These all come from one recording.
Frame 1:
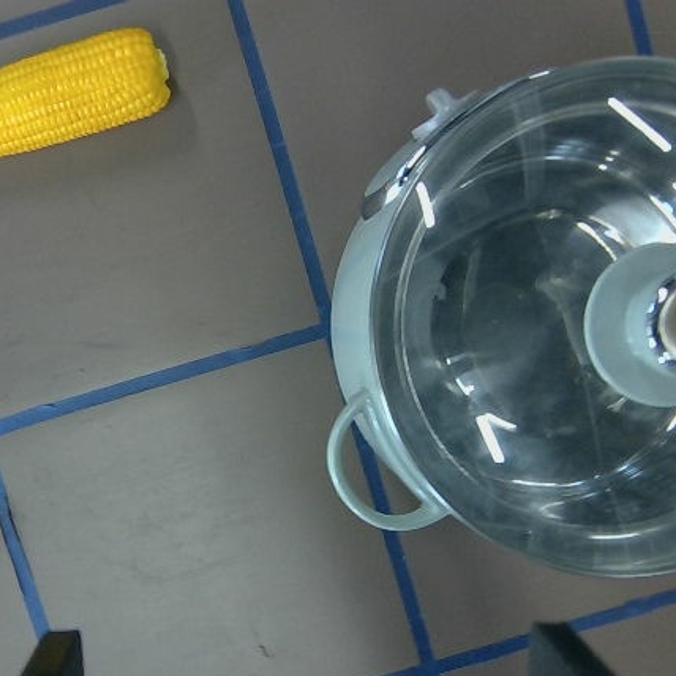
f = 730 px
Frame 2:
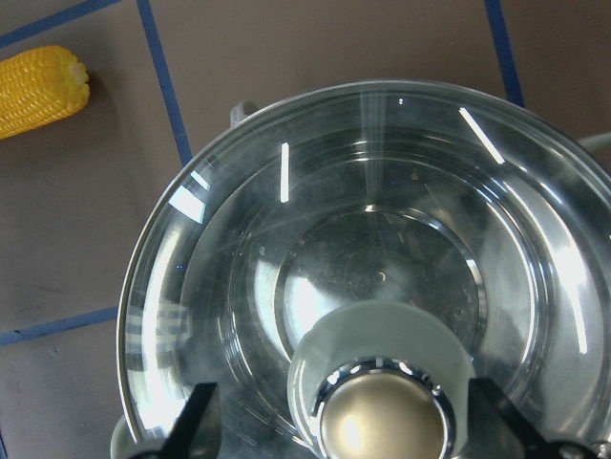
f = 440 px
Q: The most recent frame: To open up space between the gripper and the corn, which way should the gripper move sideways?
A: right
